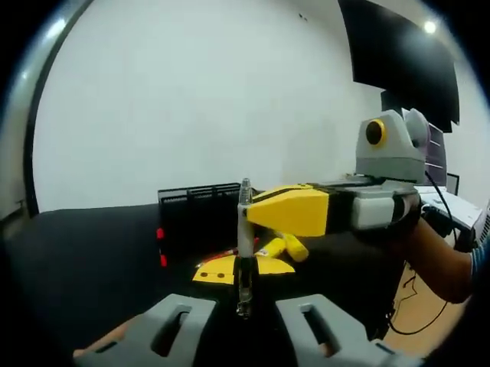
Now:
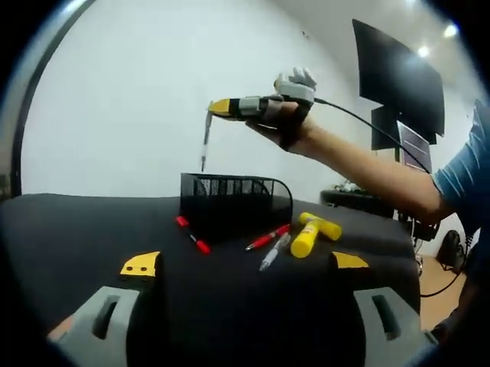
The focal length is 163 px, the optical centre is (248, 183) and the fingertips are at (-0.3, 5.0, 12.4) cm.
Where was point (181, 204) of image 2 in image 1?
[160, 218]
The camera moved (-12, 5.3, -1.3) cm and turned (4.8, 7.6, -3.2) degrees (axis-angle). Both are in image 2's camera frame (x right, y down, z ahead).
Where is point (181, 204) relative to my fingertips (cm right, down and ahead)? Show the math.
Same point in image 1: (160, 218)
Lens distortion: too large to triangulate
Depth: about 32.1 cm
Right of the camera: about -14.1 cm
Down from the camera: about 4.4 cm
Offset = (right, down, depth) - fingertips = (-14.1, 4.4, 32.1) - (-0.3, 5.0, 12.4) = (-13.8, -0.6, 19.7) cm
Between the fingers? no
